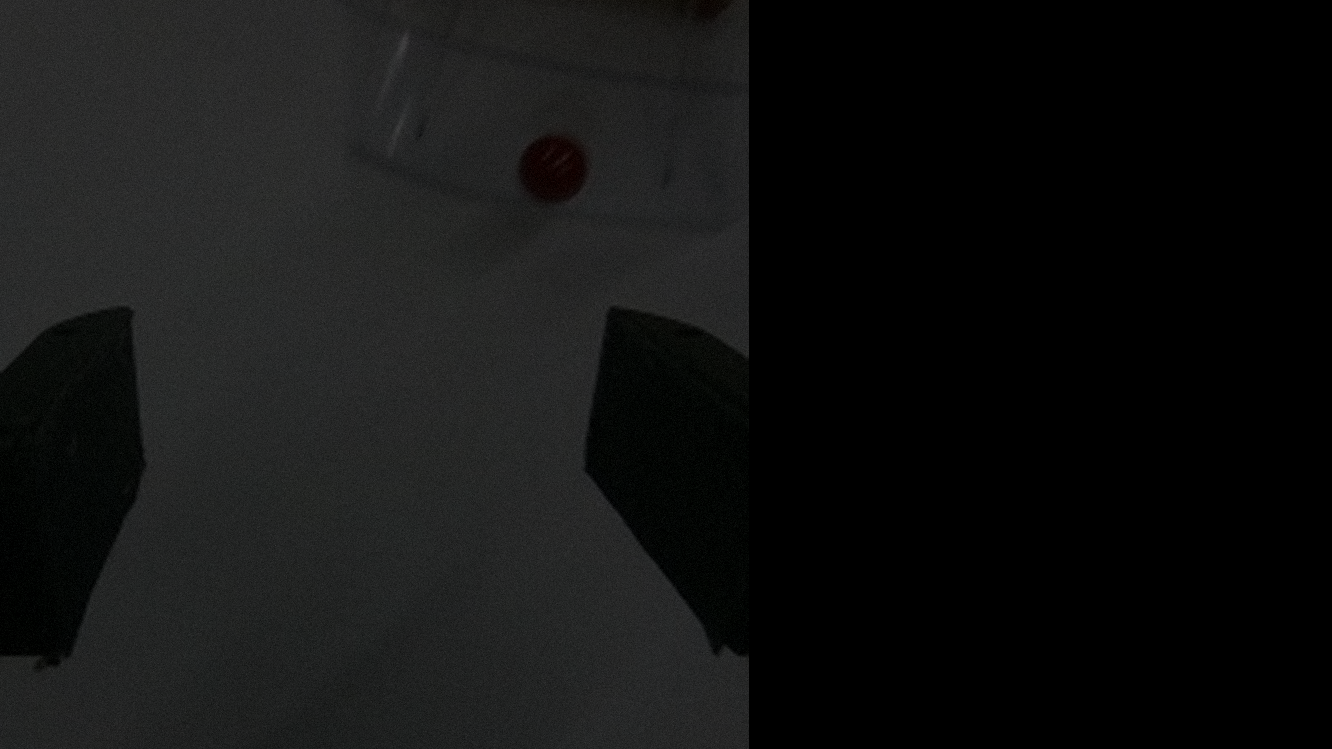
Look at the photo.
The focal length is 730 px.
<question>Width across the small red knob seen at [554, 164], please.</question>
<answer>About 0.016 metres.</answer>
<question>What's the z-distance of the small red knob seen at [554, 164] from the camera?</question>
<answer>About 0.179 metres.</answer>
